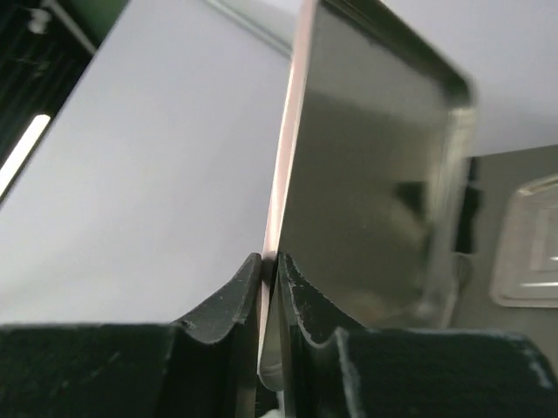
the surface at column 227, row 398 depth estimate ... 6 cm
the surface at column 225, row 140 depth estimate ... 79 cm
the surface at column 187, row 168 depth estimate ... 75 cm
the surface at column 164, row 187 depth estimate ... 73 cm
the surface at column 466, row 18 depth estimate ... 53 cm
